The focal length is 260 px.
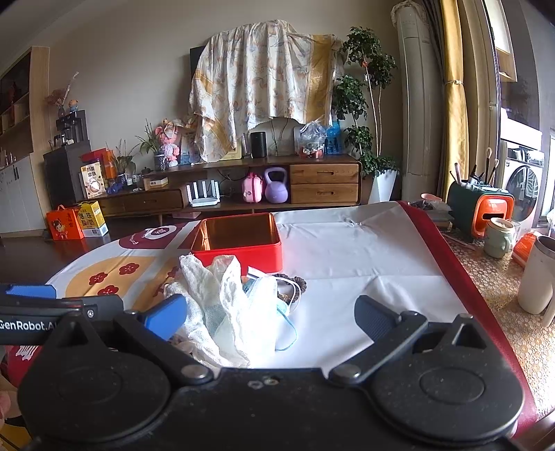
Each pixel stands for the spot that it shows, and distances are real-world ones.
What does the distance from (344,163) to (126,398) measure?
1.83m

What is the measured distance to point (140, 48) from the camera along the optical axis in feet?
5.38

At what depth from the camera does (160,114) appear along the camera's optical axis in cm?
190.8

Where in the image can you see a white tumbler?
(535, 273)

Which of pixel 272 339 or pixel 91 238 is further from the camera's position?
pixel 91 238

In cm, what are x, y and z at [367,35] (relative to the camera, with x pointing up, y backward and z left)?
(136.7, -127.1, -64.8)

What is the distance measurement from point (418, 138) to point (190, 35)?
1.99 m

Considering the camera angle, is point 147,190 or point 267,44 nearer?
point 267,44

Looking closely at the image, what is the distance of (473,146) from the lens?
1.27 m

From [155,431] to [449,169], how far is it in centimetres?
185.6

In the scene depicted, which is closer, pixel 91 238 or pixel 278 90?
pixel 278 90

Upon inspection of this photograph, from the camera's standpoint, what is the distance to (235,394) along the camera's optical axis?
4.8cm

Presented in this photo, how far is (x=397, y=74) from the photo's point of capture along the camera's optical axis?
151.5 cm

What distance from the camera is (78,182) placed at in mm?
1913

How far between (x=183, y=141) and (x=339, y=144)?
1.29 m

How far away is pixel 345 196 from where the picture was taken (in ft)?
5.92

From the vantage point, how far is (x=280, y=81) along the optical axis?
1686mm

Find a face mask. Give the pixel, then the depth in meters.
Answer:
[273,305], 0.349 meters

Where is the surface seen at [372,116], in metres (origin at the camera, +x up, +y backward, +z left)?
(0.895, -1.687, -0.756)
